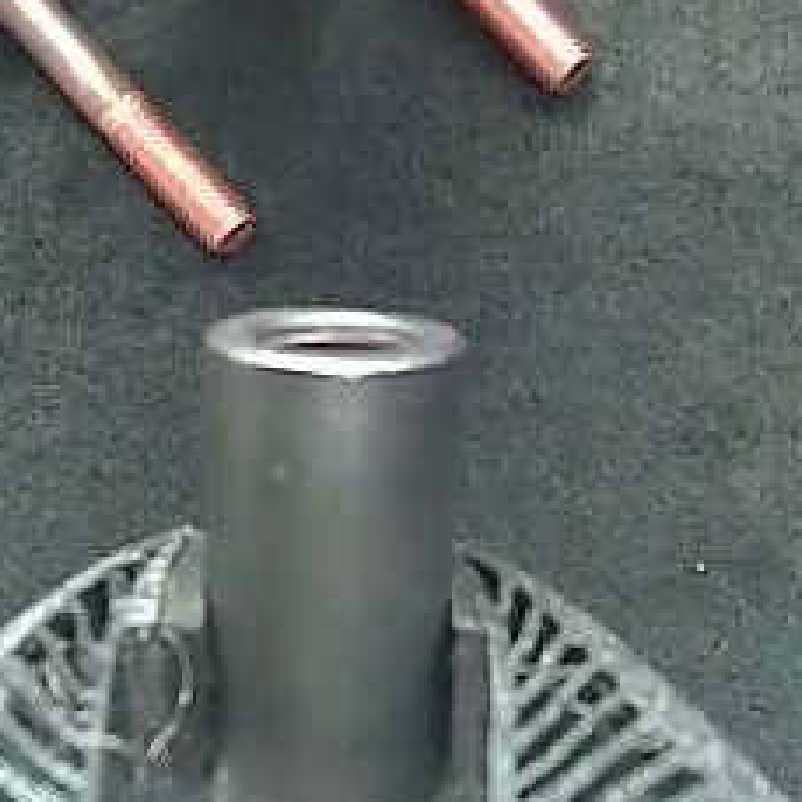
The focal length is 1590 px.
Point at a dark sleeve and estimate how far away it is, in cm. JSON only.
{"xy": [330, 562], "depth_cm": 11.5}
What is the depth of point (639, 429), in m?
0.236
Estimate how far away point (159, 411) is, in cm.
26.0
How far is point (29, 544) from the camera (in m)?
0.259
